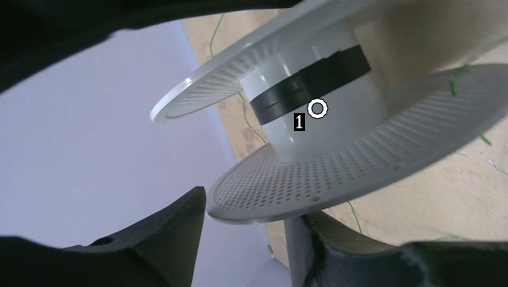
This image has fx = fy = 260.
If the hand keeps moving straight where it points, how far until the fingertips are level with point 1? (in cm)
1.4

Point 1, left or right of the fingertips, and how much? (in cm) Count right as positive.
3.6

